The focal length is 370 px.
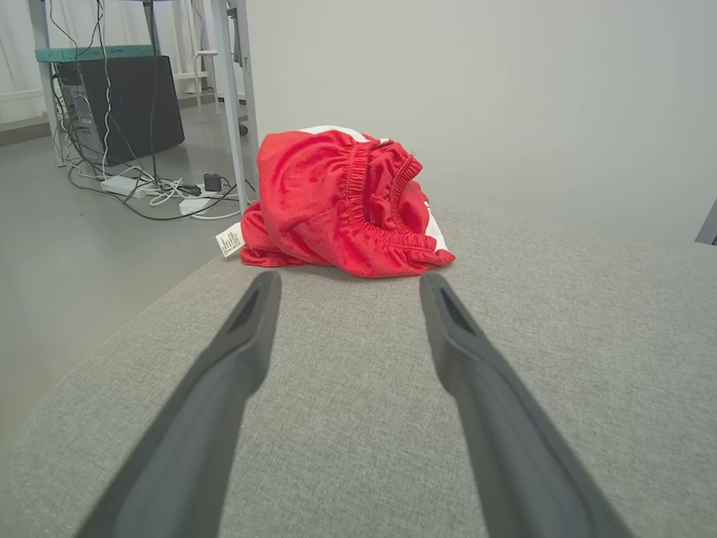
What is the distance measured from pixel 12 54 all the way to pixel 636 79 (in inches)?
117.13

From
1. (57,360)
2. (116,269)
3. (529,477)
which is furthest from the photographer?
(116,269)

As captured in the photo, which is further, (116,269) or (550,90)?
(116,269)

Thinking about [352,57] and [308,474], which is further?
[352,57]

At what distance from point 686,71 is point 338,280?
0.68 meters

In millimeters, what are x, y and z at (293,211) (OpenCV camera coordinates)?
(-55, -50, 310)

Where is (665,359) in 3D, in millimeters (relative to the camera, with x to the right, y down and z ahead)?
(207, 62, 240)

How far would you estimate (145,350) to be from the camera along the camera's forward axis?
279mm

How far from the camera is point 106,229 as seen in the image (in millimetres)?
1416

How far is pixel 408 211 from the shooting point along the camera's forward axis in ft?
1.17

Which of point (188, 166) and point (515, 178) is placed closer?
point (515, 178)

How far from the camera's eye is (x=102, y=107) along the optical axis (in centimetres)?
158.8

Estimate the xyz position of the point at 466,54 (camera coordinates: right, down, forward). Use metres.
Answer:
(0.204, -0.405, 0.669)

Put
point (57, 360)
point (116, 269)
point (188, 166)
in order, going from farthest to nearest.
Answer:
point (188, 166), point (116, 269), point (57, 360)

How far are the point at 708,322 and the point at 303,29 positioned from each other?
2.787 ft

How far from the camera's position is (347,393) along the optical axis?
0.753ft

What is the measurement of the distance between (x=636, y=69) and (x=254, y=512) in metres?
0.79

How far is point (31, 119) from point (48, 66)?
0.92 metres

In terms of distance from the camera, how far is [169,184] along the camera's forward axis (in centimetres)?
167.7

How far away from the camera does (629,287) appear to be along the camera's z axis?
1.010 feet

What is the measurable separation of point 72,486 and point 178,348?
0.332 ft

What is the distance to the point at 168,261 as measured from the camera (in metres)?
1.23

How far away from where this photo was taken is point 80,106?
1.58 metres
